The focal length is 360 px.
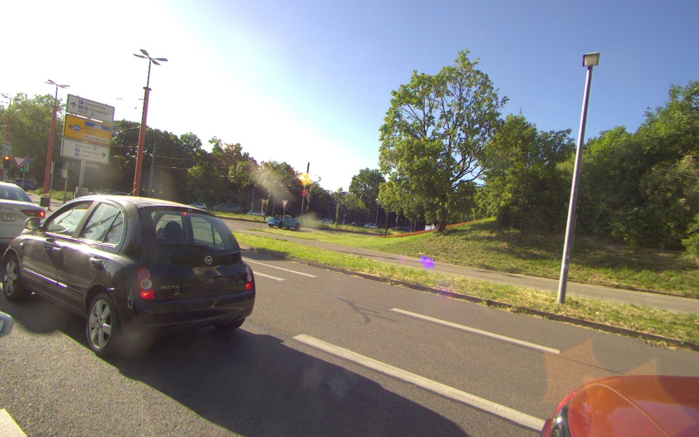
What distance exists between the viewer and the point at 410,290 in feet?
33.1

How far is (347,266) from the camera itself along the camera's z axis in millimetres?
12181

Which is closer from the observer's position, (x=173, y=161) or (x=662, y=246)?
(x=662, y=246)

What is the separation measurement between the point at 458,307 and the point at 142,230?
6.87 meters

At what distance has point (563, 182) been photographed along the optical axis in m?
19.9

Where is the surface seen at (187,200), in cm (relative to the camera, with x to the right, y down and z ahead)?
(-3150, -511, 6930)

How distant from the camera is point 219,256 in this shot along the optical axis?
404 cm

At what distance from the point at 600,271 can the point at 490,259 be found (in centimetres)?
452

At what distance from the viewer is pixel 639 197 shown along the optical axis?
18.6 m

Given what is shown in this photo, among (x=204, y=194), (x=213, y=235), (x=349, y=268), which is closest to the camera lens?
(x=213, y=235)

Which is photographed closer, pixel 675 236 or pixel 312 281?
pixel 312 281

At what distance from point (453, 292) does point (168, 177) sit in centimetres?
6867

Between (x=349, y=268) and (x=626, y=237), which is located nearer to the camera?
(x=349, y=268)

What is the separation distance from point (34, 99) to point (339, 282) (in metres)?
87.0

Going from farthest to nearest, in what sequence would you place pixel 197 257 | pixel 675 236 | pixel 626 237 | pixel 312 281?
pixel 626 237
pixel 675 236
pixel 312 281
pixel 197 257

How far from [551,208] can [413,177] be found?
7778 millimetres

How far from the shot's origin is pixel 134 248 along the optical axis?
3.47m

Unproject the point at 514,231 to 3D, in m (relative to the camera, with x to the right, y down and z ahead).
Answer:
(9.59, 0.19, 21.13)

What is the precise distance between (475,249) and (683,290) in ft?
28.1

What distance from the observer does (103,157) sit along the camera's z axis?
68.1 ft

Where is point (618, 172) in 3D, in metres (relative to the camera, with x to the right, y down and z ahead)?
(14.72, -2.95, 19.78)

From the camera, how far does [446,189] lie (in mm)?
21433

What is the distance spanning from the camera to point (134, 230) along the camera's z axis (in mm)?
3527
